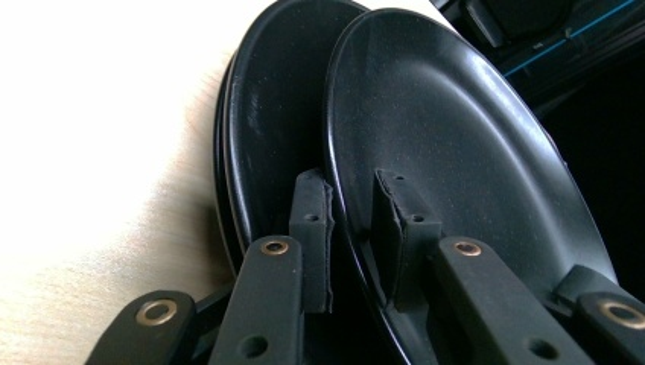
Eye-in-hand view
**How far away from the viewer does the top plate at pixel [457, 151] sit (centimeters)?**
20.1cm

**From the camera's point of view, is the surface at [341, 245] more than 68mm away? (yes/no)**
yes

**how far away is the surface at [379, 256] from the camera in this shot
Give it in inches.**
3.5in

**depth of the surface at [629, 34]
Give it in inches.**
49.8in

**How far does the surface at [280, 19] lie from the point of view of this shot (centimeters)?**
14.2cm

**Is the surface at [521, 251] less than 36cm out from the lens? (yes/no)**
yes

